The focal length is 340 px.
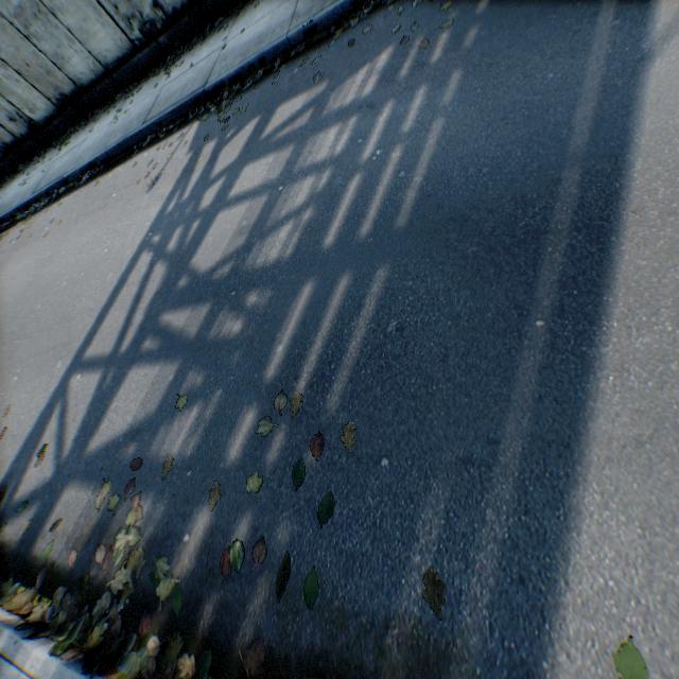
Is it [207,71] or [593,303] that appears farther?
[207,71]

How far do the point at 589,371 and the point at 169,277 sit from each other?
428 centimetres

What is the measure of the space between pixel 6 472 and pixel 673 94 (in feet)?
23.1

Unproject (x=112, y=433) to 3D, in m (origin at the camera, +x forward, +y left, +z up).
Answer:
(3.38, 2.25, -0.93)

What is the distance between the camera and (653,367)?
5.34 ft

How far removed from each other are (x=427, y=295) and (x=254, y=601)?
7.26ft

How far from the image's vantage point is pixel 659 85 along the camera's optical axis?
2.24m

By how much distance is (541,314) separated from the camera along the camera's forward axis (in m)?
1.97

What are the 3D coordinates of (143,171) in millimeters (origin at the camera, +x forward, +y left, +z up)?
(6379, 3678, 3160)

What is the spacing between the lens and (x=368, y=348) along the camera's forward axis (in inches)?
95.1

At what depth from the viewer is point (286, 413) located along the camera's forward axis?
2.51 m

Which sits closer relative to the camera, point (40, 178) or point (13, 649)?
point (13, 649)

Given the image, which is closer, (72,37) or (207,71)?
(207,71)

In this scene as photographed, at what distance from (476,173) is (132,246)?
16.0 feet

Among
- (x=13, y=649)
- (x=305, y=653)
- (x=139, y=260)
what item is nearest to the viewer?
(x=305, y=653)

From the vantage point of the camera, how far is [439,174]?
2.82 meters

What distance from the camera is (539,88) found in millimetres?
2715

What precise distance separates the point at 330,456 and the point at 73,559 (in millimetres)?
2551

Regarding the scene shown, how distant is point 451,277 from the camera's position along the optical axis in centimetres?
235

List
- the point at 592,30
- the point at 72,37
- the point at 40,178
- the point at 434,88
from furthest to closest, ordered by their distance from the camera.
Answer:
the point at 40,178 → the point at 72,37 → the point at 434,88 → the point at 592,30

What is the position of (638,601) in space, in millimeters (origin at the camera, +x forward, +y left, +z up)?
(1340, -1179, -1032)

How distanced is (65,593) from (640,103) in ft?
18.3

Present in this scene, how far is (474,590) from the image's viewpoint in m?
1.58
